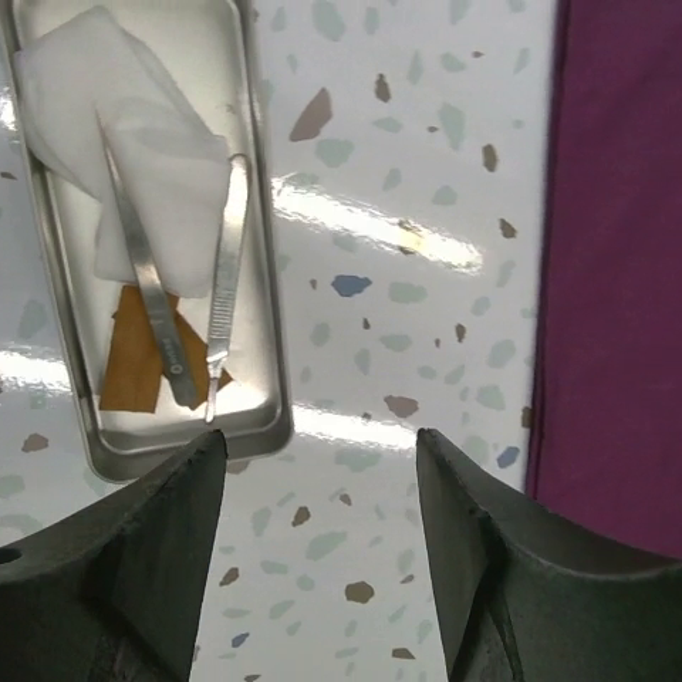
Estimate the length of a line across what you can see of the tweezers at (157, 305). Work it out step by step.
Physical size ≈ 12.7 cm
Edge pixels: (99, 118), (189, 407)
Size in pixels = √((189 − 99)² + (407 − 118)²) = 303 px
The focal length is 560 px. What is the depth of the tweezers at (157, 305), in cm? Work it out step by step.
Distance from the camera = focal length × physical size ÷ size in pixels = 560 × 12.7 ÷ 303 = 23.5 cm
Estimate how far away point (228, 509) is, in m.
0.282
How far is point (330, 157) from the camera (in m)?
0.256
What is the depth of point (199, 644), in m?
0.295
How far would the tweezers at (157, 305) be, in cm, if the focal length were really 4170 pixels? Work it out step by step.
Distance from the camera = focal length × physical size ÷ size in pixels = 4170 × 12.7 ÷ 303 = 174.8 cm
